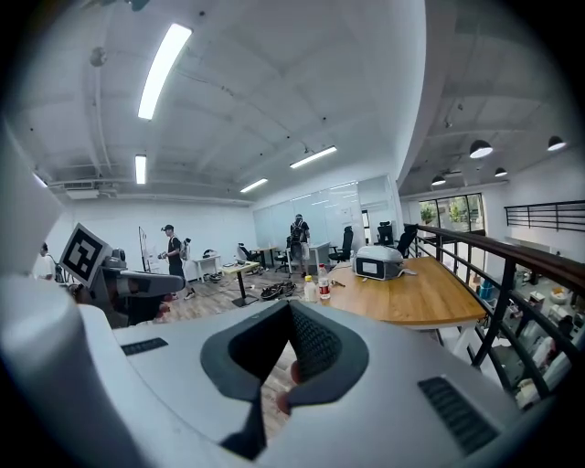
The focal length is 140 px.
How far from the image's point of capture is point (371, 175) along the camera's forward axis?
332.6 cm

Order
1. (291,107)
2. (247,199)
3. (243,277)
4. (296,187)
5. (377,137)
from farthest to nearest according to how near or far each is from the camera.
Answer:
1. (247,199)
2. (296,187)
3. (243,277)
4. (377,137)
5. (291,107)

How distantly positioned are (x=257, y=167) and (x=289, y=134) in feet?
5.475

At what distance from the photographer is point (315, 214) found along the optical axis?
4.429m

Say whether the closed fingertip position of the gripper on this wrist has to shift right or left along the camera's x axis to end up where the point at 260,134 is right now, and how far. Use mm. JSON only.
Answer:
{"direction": "left", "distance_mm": 798}

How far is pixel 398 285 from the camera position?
0.749 meters

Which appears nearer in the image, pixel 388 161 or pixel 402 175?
pixel 402 175

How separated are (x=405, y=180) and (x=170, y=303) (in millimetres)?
8872

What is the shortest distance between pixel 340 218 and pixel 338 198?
0.610m

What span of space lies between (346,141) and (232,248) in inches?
218.00

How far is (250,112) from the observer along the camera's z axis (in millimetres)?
2350

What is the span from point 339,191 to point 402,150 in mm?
2186

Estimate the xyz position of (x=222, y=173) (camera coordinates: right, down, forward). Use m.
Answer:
(-2.624, -2.288, 4.760)

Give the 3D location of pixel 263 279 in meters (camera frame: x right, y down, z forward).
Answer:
(-0.784, 1.334, 3.819)

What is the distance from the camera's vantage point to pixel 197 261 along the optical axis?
400.8 centimetres

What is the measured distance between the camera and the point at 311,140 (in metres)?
3.374

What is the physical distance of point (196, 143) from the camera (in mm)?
2843

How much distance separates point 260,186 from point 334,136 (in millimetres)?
3657

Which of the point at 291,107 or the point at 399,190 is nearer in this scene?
the point at 291,107

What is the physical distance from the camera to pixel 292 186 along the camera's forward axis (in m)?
4.873

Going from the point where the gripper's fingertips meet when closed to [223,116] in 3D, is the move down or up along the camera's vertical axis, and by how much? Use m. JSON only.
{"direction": "up", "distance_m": 2.543}

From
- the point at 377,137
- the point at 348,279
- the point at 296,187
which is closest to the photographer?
the point at 348,279

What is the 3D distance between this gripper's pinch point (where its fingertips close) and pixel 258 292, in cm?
319.7

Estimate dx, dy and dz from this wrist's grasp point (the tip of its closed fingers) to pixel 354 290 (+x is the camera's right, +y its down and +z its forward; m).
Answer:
(0.439, 0.340, 0.753)

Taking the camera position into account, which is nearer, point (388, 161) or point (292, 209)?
point (388, 161)

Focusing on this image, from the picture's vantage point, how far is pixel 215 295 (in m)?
2.880

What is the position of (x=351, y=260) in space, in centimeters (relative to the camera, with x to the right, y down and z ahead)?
(60.1, 28.1, 130.0)
